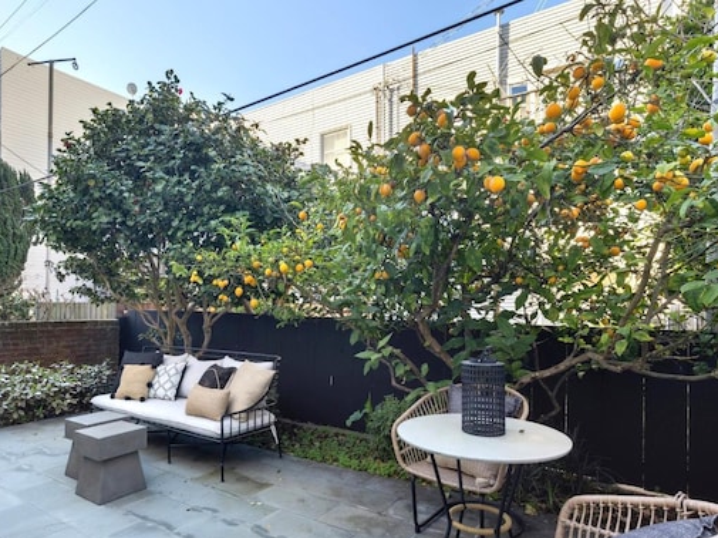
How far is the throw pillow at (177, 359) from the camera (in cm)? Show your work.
Edge pixels: (163, 358), (189, 357)
True span ≈ 29.2 cm
Span in pixels = sqrt((189 - 163)^2 + (358 - 357)^2) = 26 px
Focal length ≈ 460 px
Distance = focal length * true span / span in pixels = 460 * 29.2 / 26 = 516.6 cm
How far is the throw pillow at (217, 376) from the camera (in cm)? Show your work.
Edge pixels: (198, 384), (236, 368)
True span ≈ 40.2 cm
Span in pixels = sqrt((236 - 198)^2 + (384 - 368)^2) = 41 px
Distance = focal length * true span / span in pixels = 460 * 40.2 / 41 = 451.0 cm
